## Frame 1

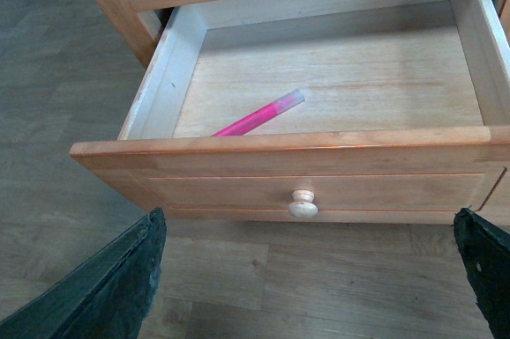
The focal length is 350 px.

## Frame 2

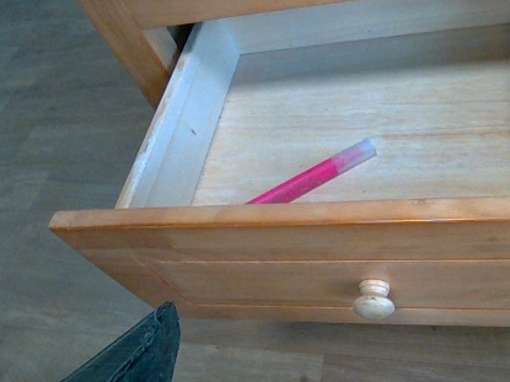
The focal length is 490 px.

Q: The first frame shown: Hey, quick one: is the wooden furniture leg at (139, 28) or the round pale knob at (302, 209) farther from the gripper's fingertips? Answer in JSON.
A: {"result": "wooden furniture leg"}
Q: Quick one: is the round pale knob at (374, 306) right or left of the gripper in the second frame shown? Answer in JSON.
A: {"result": "right"}
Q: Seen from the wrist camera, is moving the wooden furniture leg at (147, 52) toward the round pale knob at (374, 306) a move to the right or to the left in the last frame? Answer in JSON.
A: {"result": "right"}
